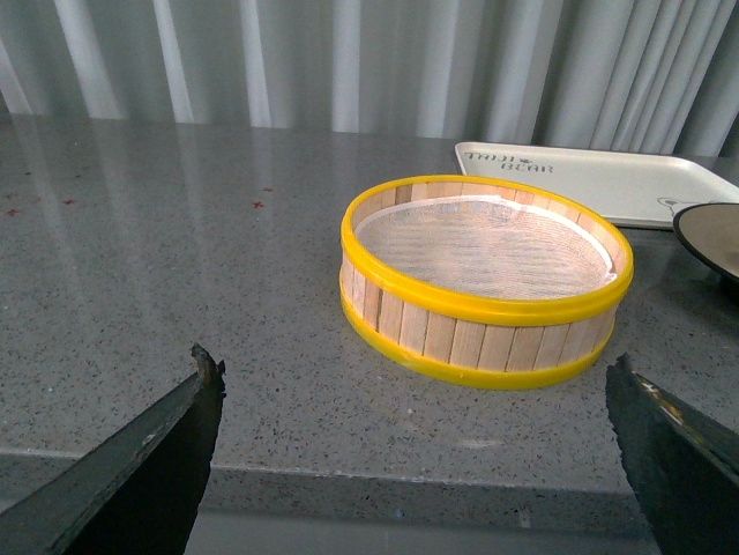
> What is the Euclidean distance from the gripper fingertips to the steamer basket at pixel column 455, row 335? (in millimetres) Roughly is fine.
189 millimeters
